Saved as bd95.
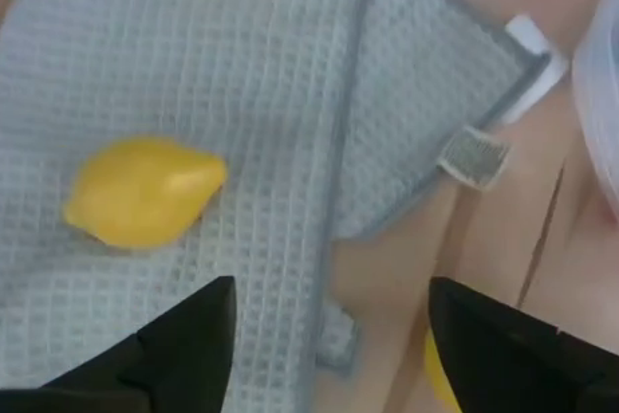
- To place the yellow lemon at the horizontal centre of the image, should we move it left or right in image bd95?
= right
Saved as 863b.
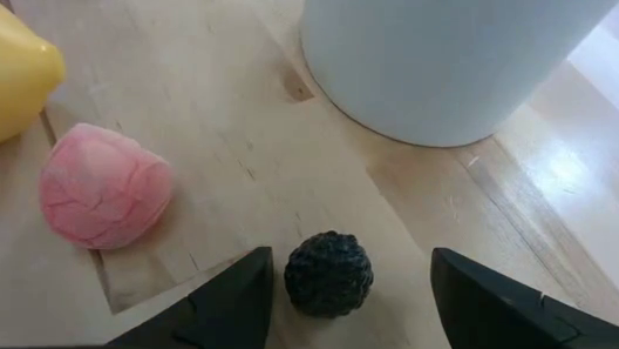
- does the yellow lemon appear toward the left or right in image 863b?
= left
